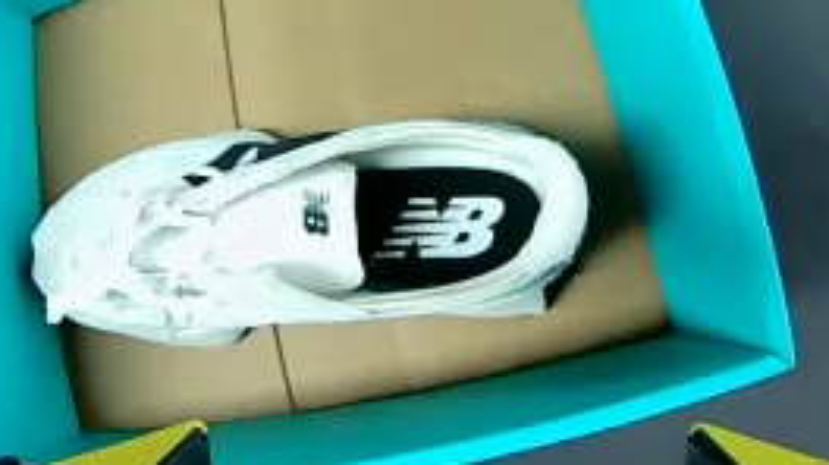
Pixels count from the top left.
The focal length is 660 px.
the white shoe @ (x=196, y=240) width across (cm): 7.5
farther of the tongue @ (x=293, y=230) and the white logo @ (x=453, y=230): white logo
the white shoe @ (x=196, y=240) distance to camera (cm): 27.1
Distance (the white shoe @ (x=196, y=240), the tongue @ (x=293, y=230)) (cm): 4.8
